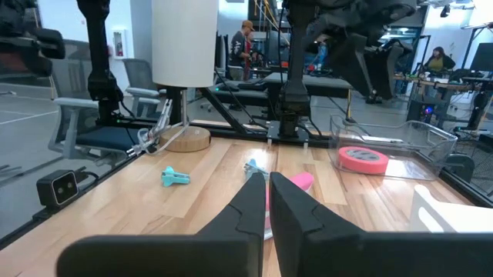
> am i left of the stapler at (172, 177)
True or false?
false
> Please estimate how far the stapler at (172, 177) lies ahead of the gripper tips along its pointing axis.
33.5 centimetres
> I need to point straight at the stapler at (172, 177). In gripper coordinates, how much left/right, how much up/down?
15.2 centimetres left, 18.3 centimetres down
